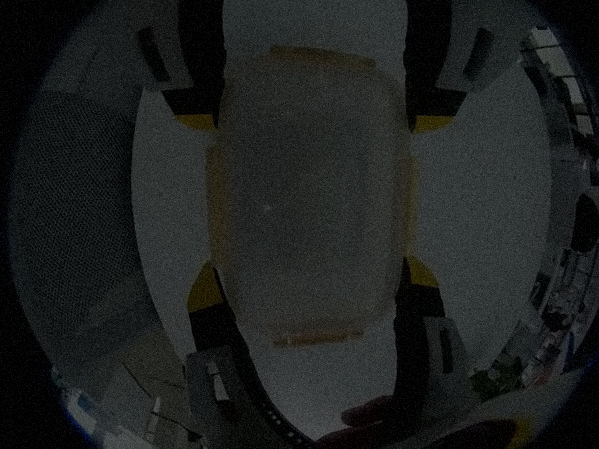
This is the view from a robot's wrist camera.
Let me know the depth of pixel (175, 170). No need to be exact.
About 15 cm
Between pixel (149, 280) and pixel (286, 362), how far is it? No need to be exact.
About 19 cm
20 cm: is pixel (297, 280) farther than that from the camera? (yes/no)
No
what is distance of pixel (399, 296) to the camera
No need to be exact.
About 10 cm
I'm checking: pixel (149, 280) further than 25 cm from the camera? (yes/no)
No
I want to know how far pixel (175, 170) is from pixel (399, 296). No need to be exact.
About 20 cm
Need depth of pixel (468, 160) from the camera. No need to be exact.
About 19 cm
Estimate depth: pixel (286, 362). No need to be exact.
About 21 cm
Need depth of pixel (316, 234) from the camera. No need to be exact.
About 15 cm
